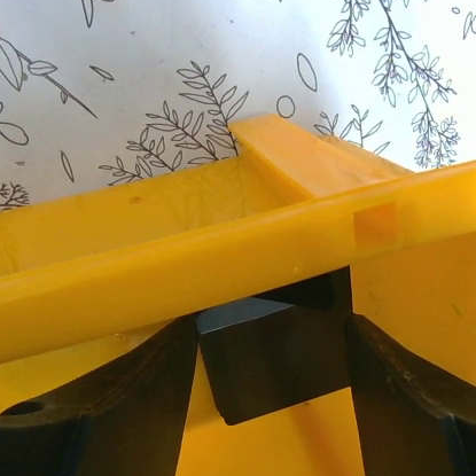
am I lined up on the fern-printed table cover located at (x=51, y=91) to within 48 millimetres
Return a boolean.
false
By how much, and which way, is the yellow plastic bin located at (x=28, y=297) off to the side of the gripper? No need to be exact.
3 centimetres left
